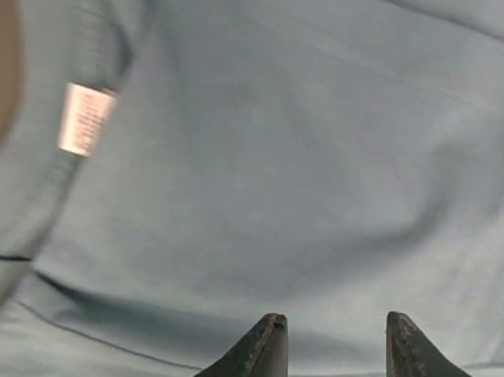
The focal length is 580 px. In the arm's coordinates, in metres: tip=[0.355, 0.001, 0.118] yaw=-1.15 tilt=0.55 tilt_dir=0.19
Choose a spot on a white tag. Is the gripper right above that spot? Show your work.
White tag: pixel (82, 119)
Spot straight below the gripper: (305, 222)
Offset right in the image ≈ -0.082 m
Offset up in the image ≈ 0.043 m
Image right, in the arm's axes = (cos(yaw), sin(yaw)) = (cos(-1.15), sin(-1.15)) = (0.408, -0.913)
Image up, in the arm's axes = (-sin(yaw), cos(yaw)) = (0.913, 0.408)
Move = offset right * image right + offset up * image up = -0.082 * (0.408, -0.913) + 0.043 * (0.913, 0.408) = (0.006, 0.092) m
Target = tip + move = (0.355, 0.001) + (0.006, 0.092) = (0.361, 0.093) m
Distance to move = sqrt(0.006^2 + 0.092^2) = 0.092 m
Lined up (within 0.02 m)? 0.092 >= 0.02, so no
